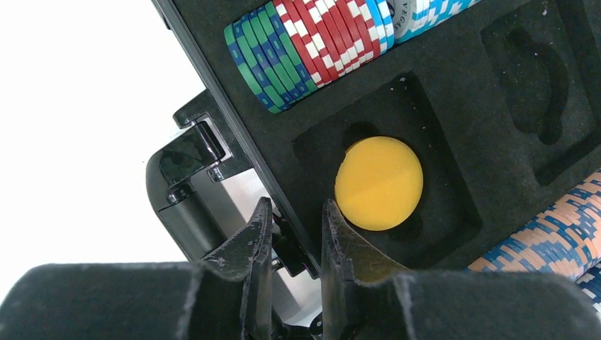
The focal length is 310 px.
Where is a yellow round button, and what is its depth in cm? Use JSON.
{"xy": [378, 188], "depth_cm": 15.0}
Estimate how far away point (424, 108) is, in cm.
14.4
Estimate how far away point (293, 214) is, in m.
0.129
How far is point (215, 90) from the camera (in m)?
0.113
